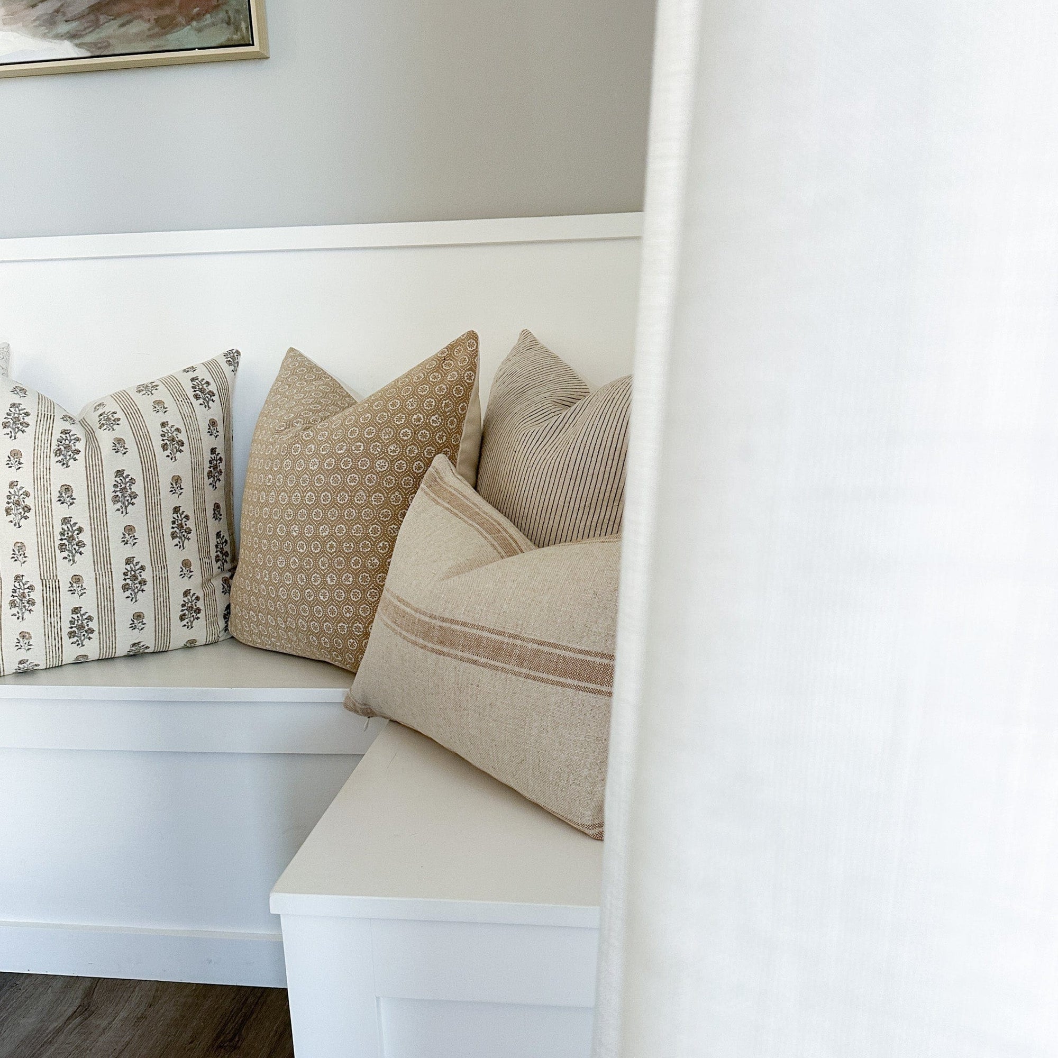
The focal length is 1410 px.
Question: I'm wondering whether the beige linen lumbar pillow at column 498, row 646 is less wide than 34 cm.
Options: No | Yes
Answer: No

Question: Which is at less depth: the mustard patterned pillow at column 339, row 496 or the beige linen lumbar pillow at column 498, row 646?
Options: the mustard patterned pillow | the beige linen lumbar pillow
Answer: the beige linen lumbar pillow

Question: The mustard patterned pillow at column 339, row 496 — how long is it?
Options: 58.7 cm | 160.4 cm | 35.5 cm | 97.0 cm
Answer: 58.7 cm

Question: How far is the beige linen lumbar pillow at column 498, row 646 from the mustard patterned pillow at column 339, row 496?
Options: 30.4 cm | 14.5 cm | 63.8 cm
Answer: 63.8 cm

